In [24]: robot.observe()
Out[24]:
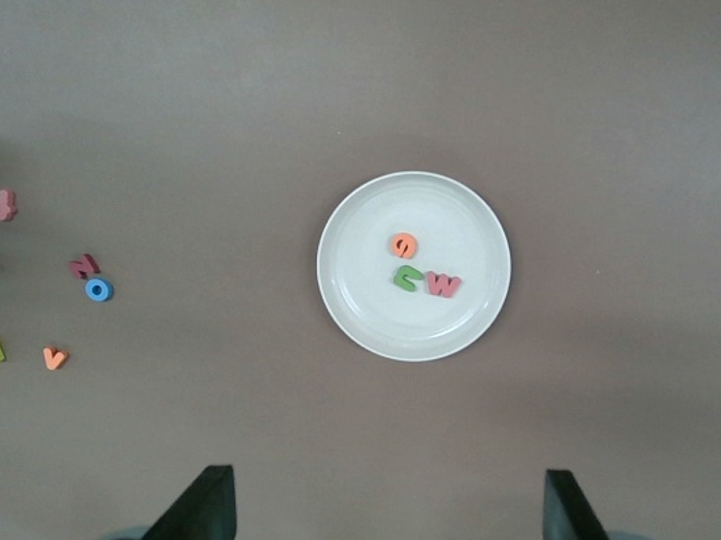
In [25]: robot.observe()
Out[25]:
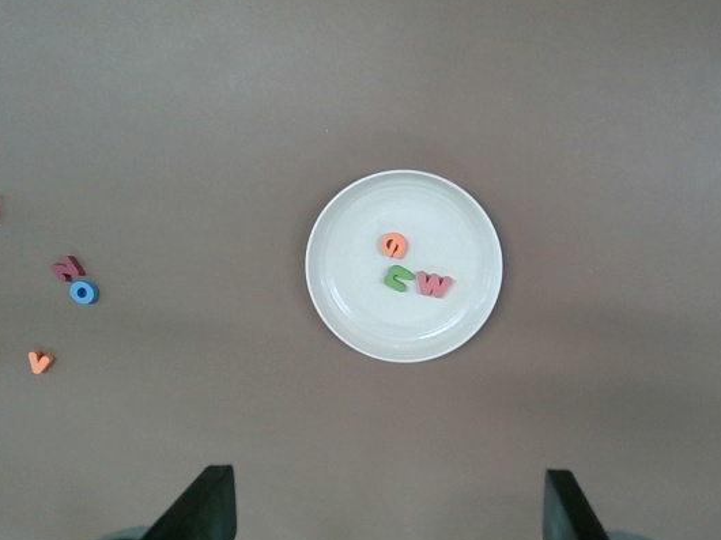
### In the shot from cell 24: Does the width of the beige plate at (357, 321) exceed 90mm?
yes

